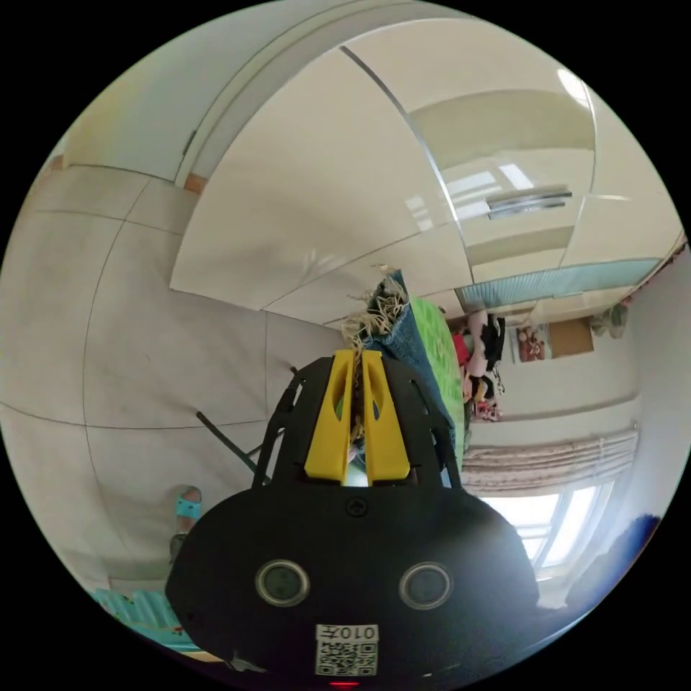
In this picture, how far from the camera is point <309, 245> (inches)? 19 inches
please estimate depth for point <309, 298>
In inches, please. 35 inches
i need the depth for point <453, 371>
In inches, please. 29 inches
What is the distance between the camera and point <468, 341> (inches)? 49 inches
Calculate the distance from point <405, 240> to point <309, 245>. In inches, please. 10 inches
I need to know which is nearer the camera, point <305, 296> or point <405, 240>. Point <405, 240>
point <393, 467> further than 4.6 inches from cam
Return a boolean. False
